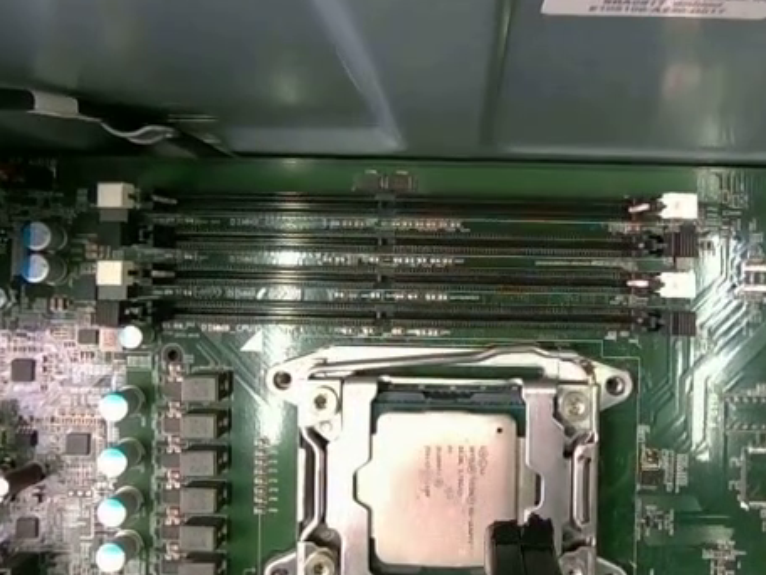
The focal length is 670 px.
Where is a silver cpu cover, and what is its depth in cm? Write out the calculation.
Position in the image: (415, 456)
Edge pixels: (300, 478), (596, 481)
Size in pixels = sqrt((596 - 300)^2 + (481 - 478)^2) = 296 px
Actual size: about 8.2 cm
Distance = focal length * actual size / size in pixels = 670 * 8.2 / 296 = 18.6 cm
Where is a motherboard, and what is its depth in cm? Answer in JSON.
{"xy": [247, 394], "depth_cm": 18.8}
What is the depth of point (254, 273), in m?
0.187
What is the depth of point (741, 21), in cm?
8.9
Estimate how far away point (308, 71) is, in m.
0.124
